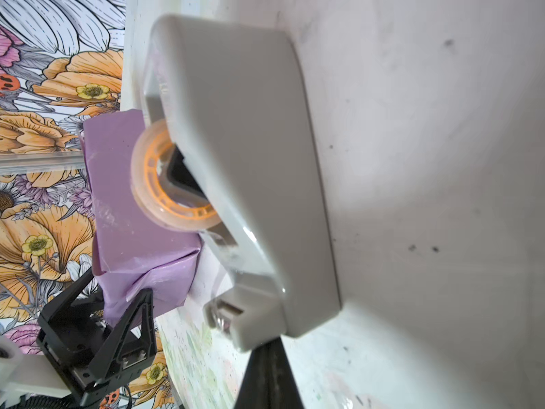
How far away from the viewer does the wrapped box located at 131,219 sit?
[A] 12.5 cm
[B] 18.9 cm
B
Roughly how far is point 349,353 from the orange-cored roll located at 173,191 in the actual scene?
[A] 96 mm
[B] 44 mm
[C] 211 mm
A
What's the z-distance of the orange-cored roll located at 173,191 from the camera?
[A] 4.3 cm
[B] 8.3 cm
B
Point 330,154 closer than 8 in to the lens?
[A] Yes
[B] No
A
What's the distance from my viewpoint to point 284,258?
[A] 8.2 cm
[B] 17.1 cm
A
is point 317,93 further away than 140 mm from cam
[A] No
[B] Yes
A
